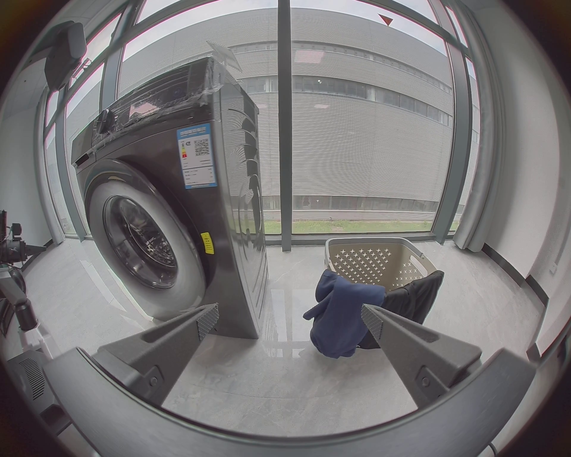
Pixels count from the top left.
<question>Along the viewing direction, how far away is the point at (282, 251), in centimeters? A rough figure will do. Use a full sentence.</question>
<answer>The point at (282, 251) has a depth from the camera of 110 cm.</answer>
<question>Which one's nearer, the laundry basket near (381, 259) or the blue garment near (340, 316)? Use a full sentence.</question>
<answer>Looking at the laundry basket near (381, 259) and the blue garment near (340, 316), what sits nearer the lens is the blue garment.</answer>
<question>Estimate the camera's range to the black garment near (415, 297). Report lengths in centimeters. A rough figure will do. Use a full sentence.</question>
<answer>The distance from the camera to the black garment near (415, 297) is 35 cm.</answer>
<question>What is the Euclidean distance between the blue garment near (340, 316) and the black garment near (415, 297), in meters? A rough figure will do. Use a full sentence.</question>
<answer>The Euclidean distance from the blue garment near (340, 316) to the black garment near (415, 297) measures 0.24 m.</answer>
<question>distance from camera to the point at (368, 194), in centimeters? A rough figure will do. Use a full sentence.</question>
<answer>The range from the camera to the point at (368, 194) is 107 cm.</answer>
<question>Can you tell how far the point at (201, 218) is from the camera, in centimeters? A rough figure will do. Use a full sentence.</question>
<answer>The point at (201, 218) lies at roughly 29 cm from the camera.</answer>
